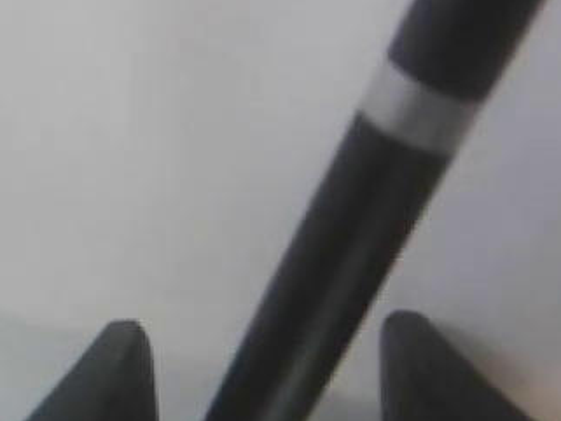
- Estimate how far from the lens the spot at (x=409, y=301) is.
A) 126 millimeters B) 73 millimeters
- A
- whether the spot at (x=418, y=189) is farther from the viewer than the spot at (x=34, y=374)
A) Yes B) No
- B
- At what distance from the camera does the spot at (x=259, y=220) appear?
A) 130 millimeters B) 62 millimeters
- A
